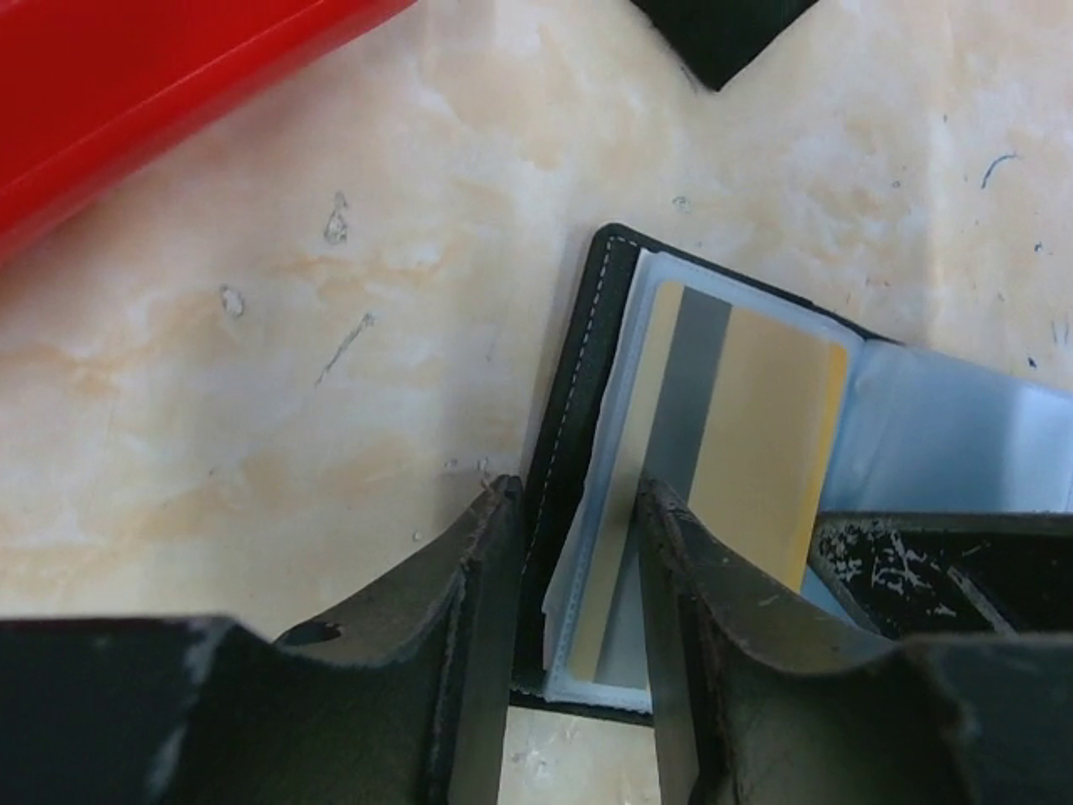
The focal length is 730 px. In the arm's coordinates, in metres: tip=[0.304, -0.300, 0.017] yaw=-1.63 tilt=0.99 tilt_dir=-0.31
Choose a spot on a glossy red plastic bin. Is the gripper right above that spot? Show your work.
Glossy red plastic bin: at (56, 118)
Where the gripper would land: (565, 494)
Offset right in the picture ≈ -0.086 m
Offset up in the picture ≈ 0.053 m
Picture right, in the arm's axes = (cos(yaw), sin(yaw)) = (cos(-1.63), sin(-1.63)) = (-0.059, -0.998)
Picture up, in the arm's axes = (-sin(yaw), cos(yaw)) = (0.998, -0.059)
Move = offset right × picture right + offset up × picture up = -0.086 × (-0.059, -0.998) + 0.053 × (0.998, -0.059) = (0.058, 0.083) m
Target = tip + move = (0.304, -0.300) + (0.058, 0.083) = (0.362, -0.217) m
Length of the move = √(0.058² + 0.083²) = 0.101 m
Lined up (within 0.02 m)? 0.101 ≥ 0.02, so no
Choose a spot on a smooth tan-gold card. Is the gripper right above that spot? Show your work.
Smooth tan-gold card: at (743, 445)
Where the gripper would land: (565, 494)
Offset right in the picture ≈ 0.038 m
Offset up in the picture ≈ 0.011 m
Picture right, in the arm's axes = (cos(yaw), sin(yaw)) = (cos(-1.63), sin(-1.63)) = (-0.059, -0.998)
Picture up, in the arm's axes = (-sin(yaw), cos(yaw)) = (0.998, -0.059)
Move = offset right × picture right + offset up × picture up = 0.038 × (-0.059, -0.998) + 0.011 × (0.998, -0.059) = (0.009, -0.039) m
Target = tip + move = (0.304, -0.300) + (0.009, -0.039) = (0.313, -0.339) m
Length of the move = √(0.009² + (-0.039)²) = 0.040 m
Lined up (within 0.02 m)? 0.040 ≥ 0.02, so no
